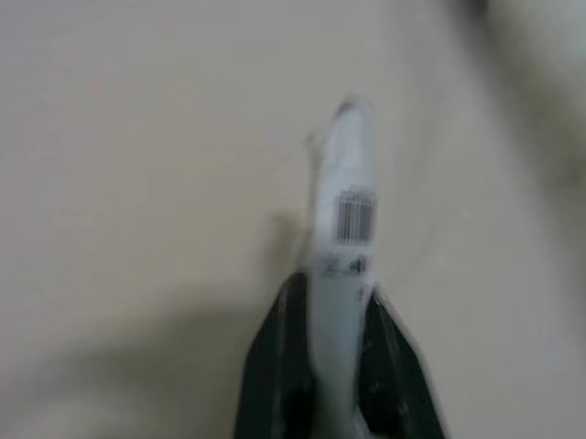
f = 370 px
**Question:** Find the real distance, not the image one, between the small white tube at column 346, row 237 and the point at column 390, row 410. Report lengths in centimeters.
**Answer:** about 3.3 cm

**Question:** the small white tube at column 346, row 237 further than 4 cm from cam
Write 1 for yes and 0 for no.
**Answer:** 1

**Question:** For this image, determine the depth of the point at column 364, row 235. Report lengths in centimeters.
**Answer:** about 7.9 cm

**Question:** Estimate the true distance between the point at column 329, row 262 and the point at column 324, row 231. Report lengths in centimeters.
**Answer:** about 0.7 cm

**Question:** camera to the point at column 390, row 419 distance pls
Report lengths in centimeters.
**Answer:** about 6.2 cm

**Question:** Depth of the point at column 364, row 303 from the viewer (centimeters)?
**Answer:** about 7.5 cm

